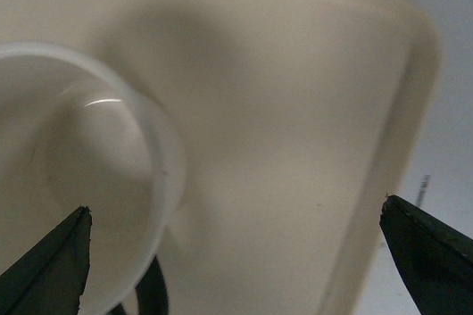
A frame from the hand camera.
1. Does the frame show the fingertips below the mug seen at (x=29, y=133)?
Yes.
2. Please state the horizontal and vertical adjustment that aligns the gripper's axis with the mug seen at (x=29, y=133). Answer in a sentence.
To line the gripper up with the mug seen at (x=29, y=133) in its own frame, it should move 0.097 meters to the left and 0.029 meters down.
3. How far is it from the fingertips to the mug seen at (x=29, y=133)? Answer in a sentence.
The separation between the fingertips and the mug seen at (x=29, y=133) measures 0.135 meters.
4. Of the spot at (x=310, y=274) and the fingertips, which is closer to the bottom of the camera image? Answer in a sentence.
The spot at (x=310, y=274) is closer to the bottom edge than the fingertips.
